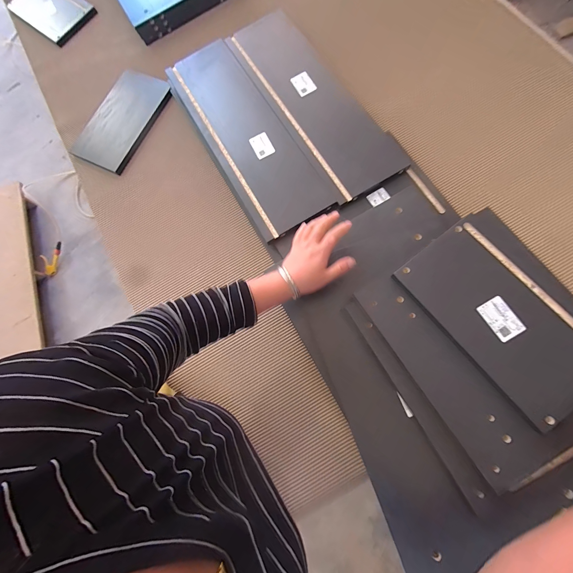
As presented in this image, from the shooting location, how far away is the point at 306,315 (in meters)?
0.537

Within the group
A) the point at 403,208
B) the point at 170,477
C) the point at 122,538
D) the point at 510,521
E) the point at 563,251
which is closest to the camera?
the point at 122,538

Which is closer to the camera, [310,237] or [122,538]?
[122,538]

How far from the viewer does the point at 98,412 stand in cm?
17.6

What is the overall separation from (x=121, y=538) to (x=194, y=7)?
1130 mm

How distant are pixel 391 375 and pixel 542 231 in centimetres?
60.1

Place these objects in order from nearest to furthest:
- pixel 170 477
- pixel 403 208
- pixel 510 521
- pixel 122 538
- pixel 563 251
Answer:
pixel 122 538, pixel 170 477, pixel 510 521, pixel 403 208, pixel 563 251

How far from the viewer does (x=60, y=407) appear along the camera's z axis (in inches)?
6.33

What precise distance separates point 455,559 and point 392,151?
2.884 feet

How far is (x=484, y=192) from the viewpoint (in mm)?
792

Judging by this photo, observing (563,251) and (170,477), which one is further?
(563,251)

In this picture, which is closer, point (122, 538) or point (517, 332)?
point (122, 538)

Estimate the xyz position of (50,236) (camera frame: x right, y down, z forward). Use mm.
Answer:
(-1426, -302, 1663)

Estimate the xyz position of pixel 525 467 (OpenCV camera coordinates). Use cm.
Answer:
(33.6, 25.5, 38.8)

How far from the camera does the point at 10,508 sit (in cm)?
12.5

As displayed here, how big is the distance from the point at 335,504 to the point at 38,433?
1.476 m

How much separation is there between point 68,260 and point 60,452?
1.824 metres

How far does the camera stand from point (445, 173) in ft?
2.735

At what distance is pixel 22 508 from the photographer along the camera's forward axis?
12.8 centimetres

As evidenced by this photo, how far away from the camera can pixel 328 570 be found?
1135 millimetres

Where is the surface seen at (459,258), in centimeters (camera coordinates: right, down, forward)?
(28.4, -4.6, 45.3)

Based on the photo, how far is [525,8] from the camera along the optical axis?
1.503m

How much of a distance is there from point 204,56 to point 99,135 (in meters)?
0.346
